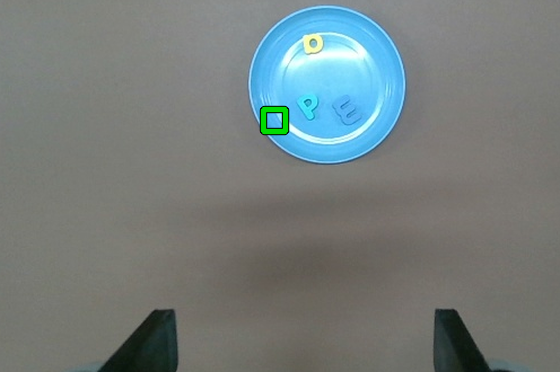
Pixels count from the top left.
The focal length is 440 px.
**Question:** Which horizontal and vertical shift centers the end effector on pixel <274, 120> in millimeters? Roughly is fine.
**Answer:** left by 67; up by 69

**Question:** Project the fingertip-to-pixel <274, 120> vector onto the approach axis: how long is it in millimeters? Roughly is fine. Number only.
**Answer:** 407

